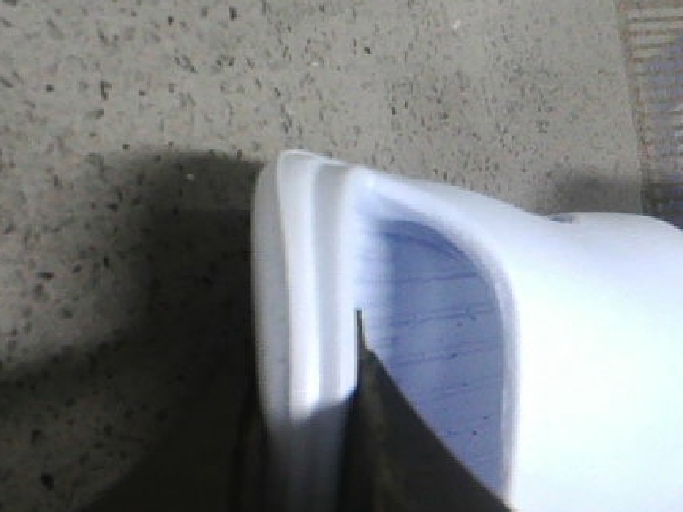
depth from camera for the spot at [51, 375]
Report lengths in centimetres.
About 12.2 cm

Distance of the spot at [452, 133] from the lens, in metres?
About 0.236 m

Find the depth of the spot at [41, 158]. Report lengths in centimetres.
About 12.6 cm

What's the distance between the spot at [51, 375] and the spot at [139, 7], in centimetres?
About 7.2 cm

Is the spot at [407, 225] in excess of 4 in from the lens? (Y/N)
Y

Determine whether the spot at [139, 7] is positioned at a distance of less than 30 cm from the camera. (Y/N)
Y

